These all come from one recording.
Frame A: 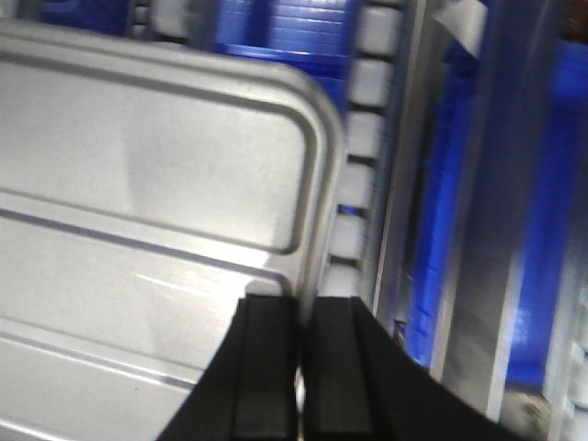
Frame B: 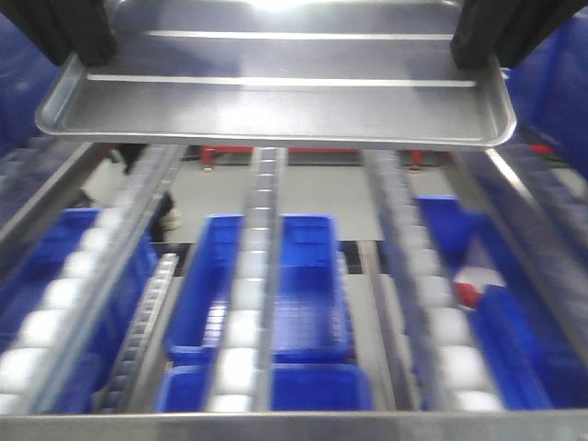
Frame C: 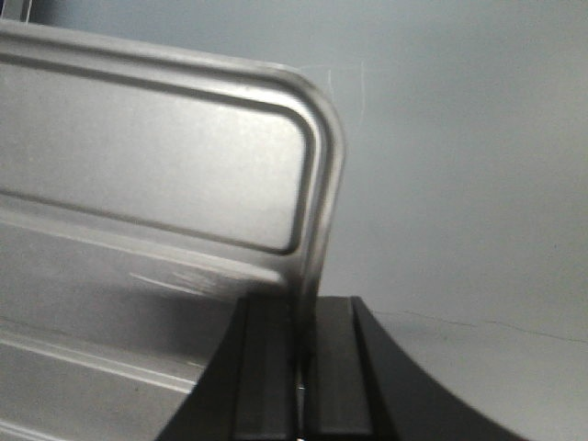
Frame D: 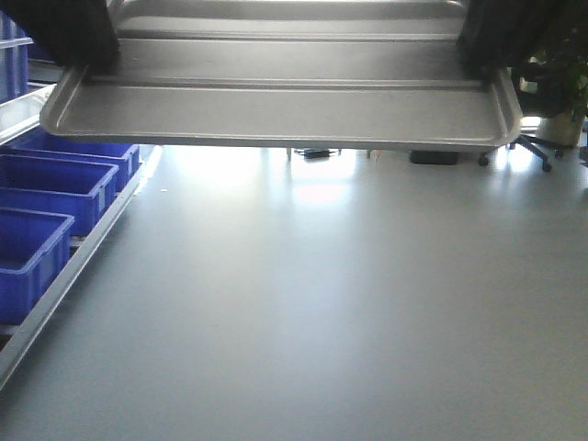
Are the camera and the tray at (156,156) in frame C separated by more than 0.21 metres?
no
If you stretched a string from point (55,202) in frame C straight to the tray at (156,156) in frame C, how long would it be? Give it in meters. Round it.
0.03 metres
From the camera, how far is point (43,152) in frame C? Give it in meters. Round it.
0.11 metres
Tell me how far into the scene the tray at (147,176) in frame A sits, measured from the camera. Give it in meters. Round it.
0.13 metres
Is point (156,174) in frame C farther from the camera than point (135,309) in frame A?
no
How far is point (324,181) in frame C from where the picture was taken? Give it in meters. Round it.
0.11 metres
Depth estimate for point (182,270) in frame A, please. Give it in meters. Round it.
0.14 metres
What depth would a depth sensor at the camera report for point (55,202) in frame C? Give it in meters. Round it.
0.11 metres
